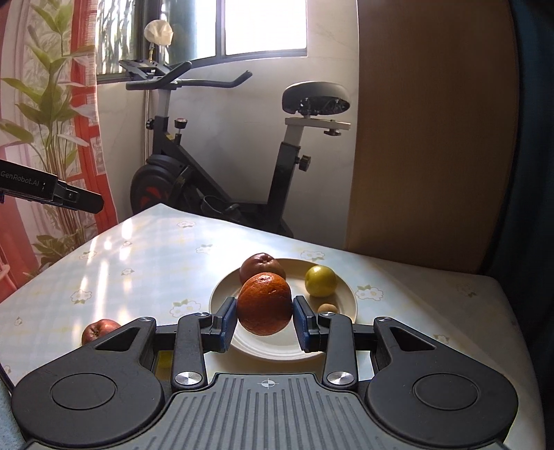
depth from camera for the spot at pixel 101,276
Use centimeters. 41 centimeters
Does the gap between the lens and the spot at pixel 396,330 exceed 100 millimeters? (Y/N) N
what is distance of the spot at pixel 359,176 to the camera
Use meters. 0.44 meters
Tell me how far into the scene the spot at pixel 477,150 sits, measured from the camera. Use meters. 0.32 meters
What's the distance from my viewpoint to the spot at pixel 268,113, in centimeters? 103 centimeters
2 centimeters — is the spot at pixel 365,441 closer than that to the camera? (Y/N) N
